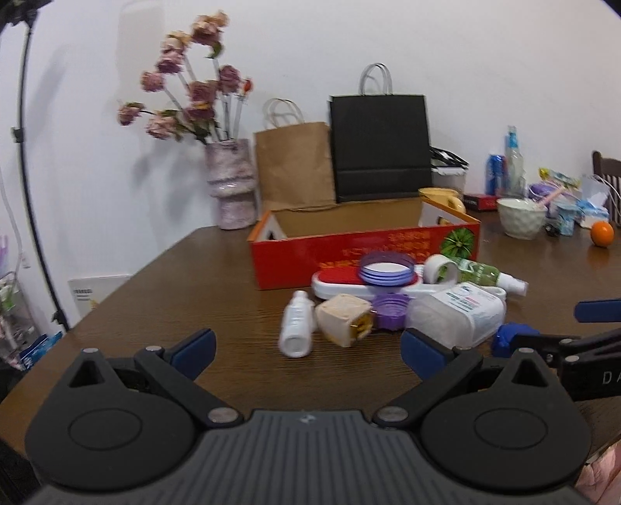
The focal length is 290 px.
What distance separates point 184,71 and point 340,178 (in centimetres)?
60.6

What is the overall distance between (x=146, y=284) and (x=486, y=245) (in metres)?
0.632

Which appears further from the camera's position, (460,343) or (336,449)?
(460,343)

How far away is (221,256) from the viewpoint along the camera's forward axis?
1.831ft

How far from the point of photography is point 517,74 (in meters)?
0.648

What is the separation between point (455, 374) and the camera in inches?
2.97

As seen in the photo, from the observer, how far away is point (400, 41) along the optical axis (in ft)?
2.170

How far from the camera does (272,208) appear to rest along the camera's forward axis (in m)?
0.802

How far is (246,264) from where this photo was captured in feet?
1.656

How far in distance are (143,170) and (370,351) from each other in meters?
0.926

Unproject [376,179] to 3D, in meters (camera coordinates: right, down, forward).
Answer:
(0.171, -0.204, 0.712)

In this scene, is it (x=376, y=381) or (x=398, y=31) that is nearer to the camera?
(x=376, y=381)

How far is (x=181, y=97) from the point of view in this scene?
735 mm

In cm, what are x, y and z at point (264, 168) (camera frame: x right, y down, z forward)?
(-12.7, -25.5, 78.1)

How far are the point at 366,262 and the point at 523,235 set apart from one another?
15.94 inches

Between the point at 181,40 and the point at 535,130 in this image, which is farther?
the point at 535,130

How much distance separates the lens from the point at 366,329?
273mm

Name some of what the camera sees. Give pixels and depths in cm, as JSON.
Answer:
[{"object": "black bag", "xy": [380, 148], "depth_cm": 68.5}, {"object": "brown bag", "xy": [295, 165], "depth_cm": 75.3}, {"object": "white bowl", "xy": [521, 222], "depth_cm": 46.9}]
